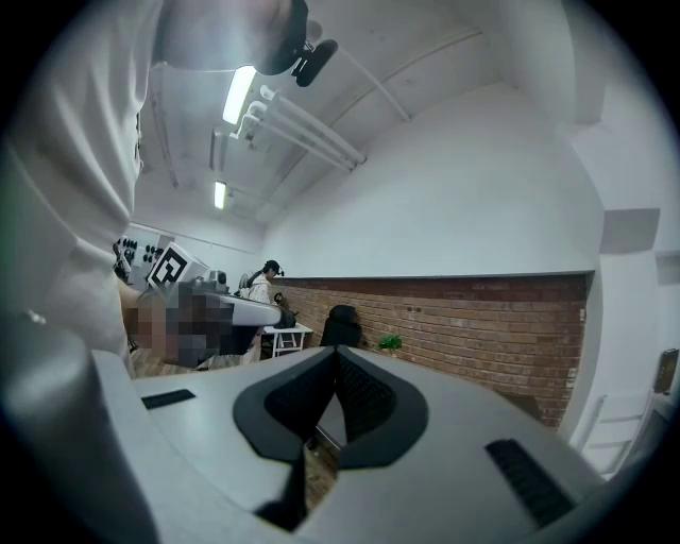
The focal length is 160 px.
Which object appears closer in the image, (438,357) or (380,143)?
(438,357)

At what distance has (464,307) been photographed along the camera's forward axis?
0.852 metres

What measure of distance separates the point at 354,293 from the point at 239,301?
1.457m

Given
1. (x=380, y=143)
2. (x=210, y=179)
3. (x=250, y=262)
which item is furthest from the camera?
(x=250, y=262)

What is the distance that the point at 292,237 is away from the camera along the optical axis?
2790mm

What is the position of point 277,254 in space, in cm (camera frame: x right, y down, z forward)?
(-134.7, -32.7, 326.2)

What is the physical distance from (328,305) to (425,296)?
3.654ft

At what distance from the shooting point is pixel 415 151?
116.5 centimetres

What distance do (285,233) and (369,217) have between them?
2.225 m

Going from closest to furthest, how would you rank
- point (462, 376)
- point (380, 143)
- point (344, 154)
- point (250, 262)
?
point (462, 376)
point (380, 143)
point (344, 154)
point (250, 262)

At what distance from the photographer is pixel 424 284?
1.089 meters

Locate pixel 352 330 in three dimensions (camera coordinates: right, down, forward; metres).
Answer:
(0.095, 0.541, 1.368)

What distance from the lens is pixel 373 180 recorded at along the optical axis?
4.945 feet

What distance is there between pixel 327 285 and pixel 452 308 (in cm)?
137.5

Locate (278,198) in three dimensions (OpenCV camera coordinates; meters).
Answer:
(-1.361, -1.564, 3.202)

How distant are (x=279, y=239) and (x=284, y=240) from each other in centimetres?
31.2

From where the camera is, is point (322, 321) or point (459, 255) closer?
point (459, 255)

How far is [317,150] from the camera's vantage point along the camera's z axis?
156.0cm

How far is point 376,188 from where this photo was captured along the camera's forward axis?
1.455 m

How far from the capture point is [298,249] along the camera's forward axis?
2523 millimetres

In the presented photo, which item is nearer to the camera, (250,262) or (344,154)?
(344,154)

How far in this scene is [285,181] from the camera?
2648mm

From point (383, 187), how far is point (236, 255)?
4208 mm
